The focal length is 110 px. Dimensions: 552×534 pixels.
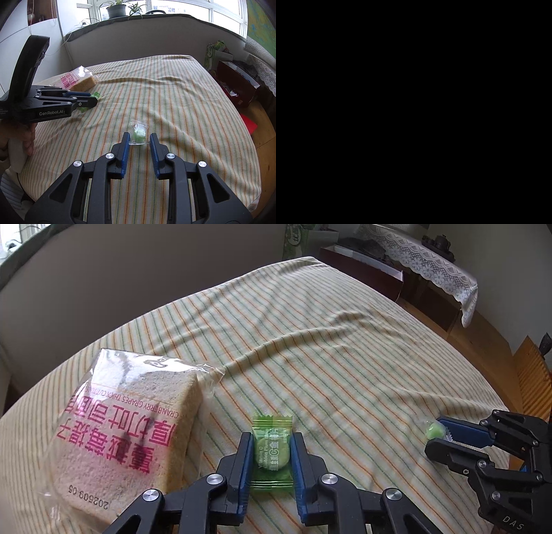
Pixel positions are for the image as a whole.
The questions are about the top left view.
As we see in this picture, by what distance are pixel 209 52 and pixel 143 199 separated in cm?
84.6

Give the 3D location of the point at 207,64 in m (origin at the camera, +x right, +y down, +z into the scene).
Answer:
(0.513, -0.326, 0.618)

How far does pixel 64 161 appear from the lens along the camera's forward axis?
0.107m

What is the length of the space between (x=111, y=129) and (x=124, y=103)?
0.053m

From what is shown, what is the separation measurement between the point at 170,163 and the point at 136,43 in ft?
2.373

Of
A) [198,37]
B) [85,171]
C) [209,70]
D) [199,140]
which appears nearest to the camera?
[85,171]

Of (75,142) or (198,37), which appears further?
(198,37)

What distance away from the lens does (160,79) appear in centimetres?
21.9

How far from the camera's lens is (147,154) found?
112 mm

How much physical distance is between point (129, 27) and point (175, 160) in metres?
0.731

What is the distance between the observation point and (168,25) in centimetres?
50.2

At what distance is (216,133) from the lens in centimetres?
11.0

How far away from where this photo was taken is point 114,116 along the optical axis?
156 mm

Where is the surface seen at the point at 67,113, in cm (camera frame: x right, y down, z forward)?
(-8.7, 0.6, 11.1)

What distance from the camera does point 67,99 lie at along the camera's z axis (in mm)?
125

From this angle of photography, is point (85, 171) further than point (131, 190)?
No

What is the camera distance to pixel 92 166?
67 mm
